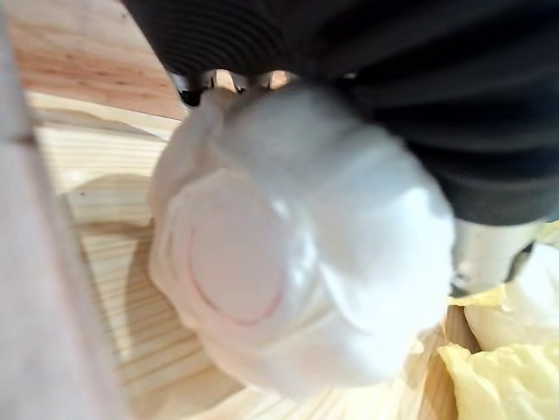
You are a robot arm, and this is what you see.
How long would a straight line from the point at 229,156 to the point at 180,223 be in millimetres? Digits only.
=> 31
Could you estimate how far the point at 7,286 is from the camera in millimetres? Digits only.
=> 114
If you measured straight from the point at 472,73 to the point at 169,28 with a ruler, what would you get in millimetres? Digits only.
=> 71
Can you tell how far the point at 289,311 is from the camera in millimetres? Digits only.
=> 64
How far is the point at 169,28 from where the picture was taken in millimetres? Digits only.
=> 69
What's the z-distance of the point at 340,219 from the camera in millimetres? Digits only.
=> 63
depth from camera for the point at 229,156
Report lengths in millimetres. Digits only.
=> 71
